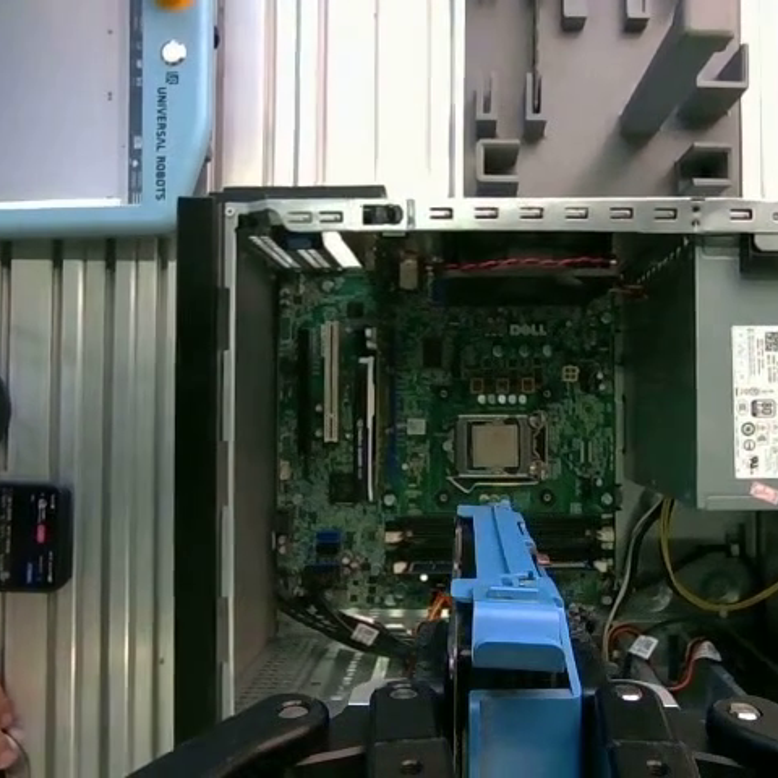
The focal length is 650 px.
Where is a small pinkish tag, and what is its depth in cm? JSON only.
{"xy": [759, 490], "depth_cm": 32.4}
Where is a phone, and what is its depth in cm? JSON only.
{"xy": [8, 527], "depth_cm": 46.4}
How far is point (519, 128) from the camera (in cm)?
47.6
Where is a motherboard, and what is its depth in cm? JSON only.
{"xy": [427, 401], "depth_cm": 46.4}
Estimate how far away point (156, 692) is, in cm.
47.5
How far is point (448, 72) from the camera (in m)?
0.484
